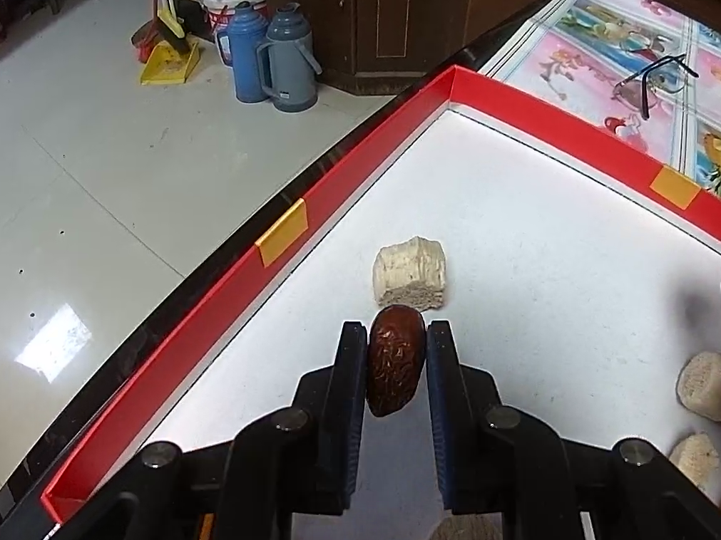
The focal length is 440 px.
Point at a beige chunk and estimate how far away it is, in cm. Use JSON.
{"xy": [409, 273], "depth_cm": 14.3}
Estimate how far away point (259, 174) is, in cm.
127.7
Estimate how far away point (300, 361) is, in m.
0.142
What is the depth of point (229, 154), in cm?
132.7
